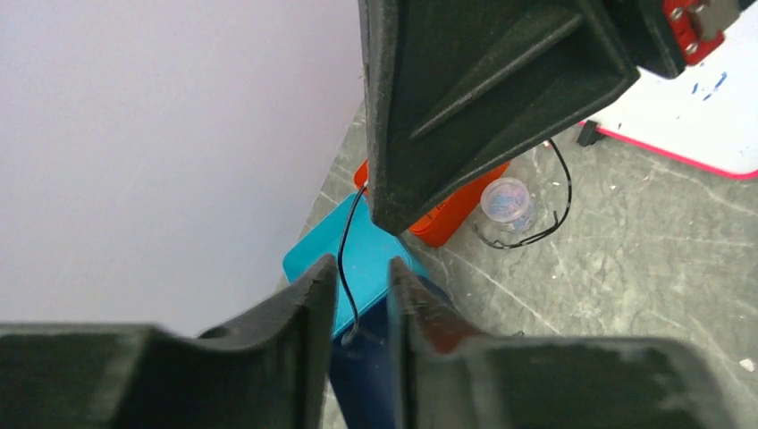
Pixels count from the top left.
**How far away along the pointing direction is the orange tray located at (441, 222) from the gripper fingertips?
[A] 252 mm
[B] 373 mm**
[A]

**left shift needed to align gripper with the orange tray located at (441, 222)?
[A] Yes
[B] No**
[B]

